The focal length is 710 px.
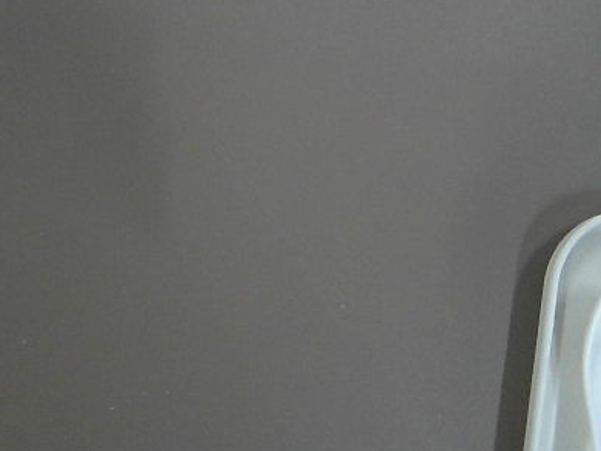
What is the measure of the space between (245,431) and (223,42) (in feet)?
0.49

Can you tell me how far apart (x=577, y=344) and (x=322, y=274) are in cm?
10.6

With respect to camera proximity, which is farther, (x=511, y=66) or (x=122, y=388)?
(x=511, y=66)

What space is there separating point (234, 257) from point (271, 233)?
0.057 ft

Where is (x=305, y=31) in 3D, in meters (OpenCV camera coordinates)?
(0.002, -0.077, 0.281)

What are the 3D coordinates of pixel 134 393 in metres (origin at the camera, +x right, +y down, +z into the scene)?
(-0.063, 0.063, 0.270)

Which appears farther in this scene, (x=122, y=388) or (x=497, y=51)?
(x=497, y=51)

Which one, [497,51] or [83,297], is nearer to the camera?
[83,297]

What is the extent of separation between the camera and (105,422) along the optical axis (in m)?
0.27

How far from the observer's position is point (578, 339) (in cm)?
29.4

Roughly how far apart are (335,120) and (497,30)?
79 mm

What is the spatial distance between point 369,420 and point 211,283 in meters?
0.08

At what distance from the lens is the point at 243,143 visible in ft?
0.91

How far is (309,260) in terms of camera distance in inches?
11.14

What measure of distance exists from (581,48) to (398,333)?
0.14 meters

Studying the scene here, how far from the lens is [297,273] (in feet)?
0.93

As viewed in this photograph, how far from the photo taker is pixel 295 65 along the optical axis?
0.28 metres

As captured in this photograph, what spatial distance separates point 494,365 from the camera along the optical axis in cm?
29.8

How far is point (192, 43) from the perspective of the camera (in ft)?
0.89

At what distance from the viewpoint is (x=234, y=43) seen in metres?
0.28

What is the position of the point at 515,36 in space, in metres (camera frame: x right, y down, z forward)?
(0.089, -0.079, 0.299)
